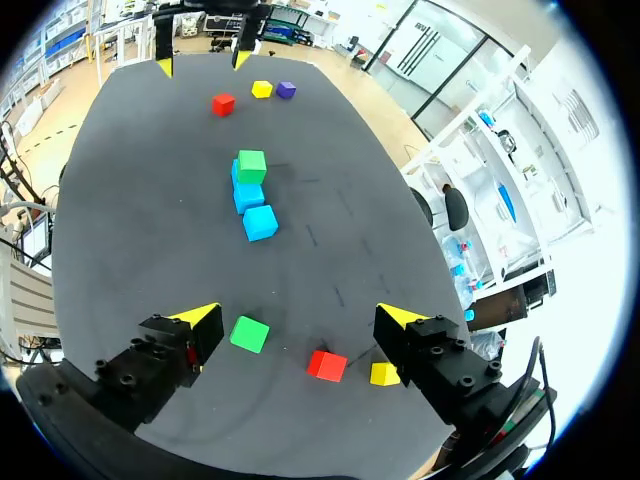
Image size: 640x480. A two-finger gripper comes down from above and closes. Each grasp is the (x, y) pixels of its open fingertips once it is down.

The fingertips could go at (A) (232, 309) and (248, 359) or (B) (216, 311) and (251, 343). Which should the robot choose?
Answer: A

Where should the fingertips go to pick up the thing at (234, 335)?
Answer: [[223, 322], [269, 342]]

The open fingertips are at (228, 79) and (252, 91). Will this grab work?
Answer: No

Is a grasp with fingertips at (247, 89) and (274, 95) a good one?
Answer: Yes

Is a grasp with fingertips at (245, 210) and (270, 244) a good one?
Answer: No

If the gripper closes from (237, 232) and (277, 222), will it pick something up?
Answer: Yes

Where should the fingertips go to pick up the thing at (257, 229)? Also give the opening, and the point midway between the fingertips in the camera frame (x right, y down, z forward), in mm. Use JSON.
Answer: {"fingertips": [[228, 236], [283, 217]], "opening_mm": 77, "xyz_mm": [-59, -8, 253]}

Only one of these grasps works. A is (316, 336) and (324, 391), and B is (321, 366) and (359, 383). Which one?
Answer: A

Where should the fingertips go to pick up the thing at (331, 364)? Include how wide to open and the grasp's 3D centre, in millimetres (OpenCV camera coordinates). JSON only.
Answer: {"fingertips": [[297, 353], [344, 375]], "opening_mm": 71, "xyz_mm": [19, 154, 211]}

